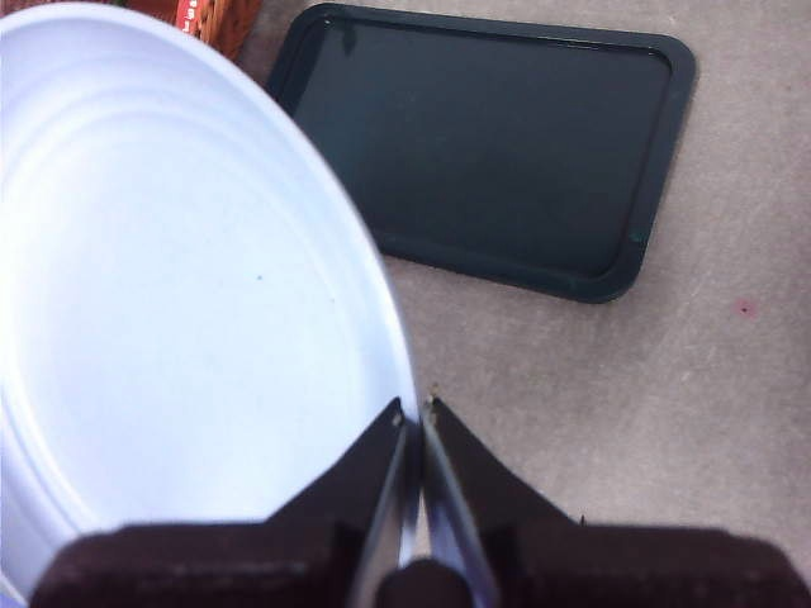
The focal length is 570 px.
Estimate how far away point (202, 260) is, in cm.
15.7
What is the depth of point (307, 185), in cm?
13.5
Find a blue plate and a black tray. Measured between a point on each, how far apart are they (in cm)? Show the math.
Blue plate: pixel (164, 291), depth ≈ 16.4 cm
Black tray: pixel (489, 139), depth ≈ 34.9 cm
Offset in the image plane ≈ 15.2 cm
Depth offset = 34.9 - 16.4 = 18.5 cm
Straight-line distance = √(offset in the image plane² + depth offset²) = √(15.2² + 18.5²) = 23.9 cm
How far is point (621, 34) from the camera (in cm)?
34.1
